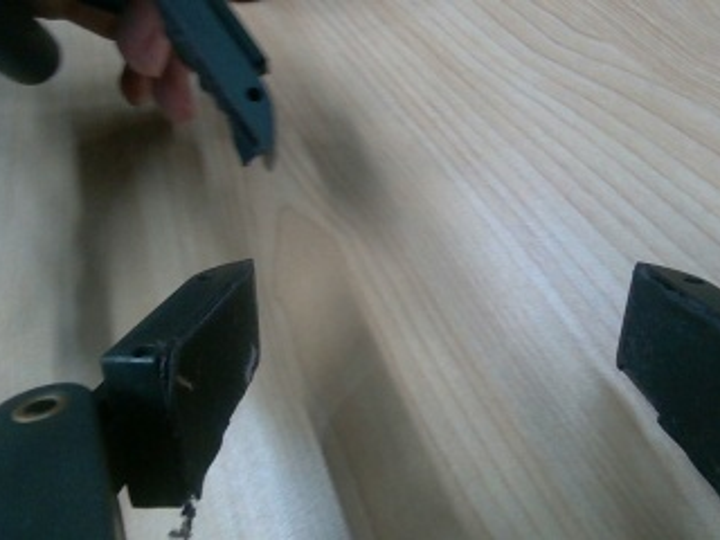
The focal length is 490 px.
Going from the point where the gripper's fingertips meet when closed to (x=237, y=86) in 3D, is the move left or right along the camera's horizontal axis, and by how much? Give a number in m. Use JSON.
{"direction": "left", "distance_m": 0.040}

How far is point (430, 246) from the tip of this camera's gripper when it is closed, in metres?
0.031

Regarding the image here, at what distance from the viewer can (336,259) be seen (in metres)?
0.145

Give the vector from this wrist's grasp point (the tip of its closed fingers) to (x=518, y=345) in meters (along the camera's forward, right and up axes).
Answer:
(0.005, 0.023, -0.012)

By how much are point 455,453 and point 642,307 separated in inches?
1.97

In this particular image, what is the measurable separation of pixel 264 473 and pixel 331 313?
43mm

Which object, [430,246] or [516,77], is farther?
[516,77]

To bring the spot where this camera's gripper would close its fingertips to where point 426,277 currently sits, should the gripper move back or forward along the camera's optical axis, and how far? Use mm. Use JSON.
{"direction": "forward", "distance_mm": 22}

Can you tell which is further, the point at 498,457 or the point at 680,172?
the point at 680,172

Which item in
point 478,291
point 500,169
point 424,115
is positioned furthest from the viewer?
point 424,115

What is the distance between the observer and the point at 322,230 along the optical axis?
0.153 m

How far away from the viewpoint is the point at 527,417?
0.107 m

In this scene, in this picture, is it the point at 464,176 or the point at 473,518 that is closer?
the point at 473,518

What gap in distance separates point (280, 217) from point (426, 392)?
0.076m

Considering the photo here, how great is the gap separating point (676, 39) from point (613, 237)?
0.301 ft

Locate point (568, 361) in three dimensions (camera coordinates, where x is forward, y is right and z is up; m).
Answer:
(0.112, 0.049, -0.021)

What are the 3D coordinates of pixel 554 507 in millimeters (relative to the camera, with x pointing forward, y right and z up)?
(96, 39, -48)

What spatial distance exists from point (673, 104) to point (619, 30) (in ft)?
0.145

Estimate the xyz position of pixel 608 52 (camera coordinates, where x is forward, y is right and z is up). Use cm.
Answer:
(16.7, 8.8, 7.7)

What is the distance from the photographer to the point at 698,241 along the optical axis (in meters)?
0.120

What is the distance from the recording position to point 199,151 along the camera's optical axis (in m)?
0.190

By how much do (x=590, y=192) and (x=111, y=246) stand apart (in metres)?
0.156

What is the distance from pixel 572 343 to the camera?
114 millimetres

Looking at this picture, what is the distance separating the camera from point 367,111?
0.180 m

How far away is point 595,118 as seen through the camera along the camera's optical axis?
0.152 meters

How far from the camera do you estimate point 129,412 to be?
5.5 centimetres

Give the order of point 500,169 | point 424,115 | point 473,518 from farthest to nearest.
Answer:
point 424,115 > point 500,169 > point 473,518
